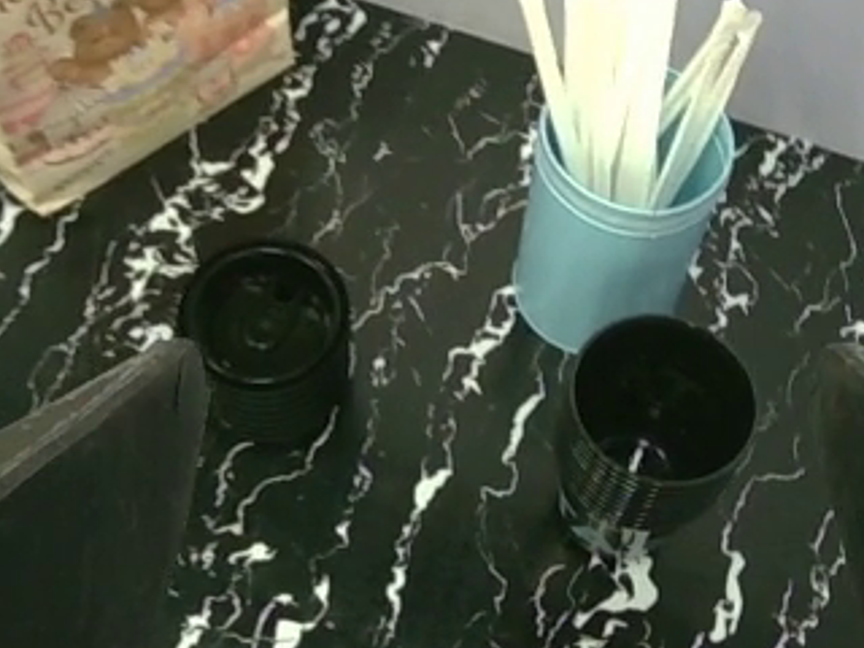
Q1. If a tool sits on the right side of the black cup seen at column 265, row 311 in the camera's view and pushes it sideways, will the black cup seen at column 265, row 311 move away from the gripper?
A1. Yes.

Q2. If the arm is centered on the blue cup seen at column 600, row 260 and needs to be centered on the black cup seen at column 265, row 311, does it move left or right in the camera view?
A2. Left.

